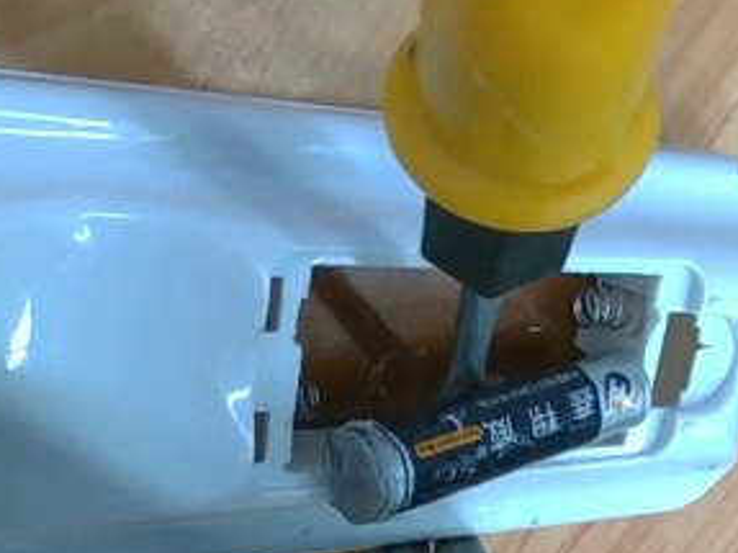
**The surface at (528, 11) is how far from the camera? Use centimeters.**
6.3 cm

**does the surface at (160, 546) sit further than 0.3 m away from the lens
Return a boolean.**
false

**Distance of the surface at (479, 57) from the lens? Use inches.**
2.7 in

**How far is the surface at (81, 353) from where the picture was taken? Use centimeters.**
10.7 cm

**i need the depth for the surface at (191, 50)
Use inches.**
4.7 in

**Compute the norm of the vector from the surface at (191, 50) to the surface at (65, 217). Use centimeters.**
2.5 cm

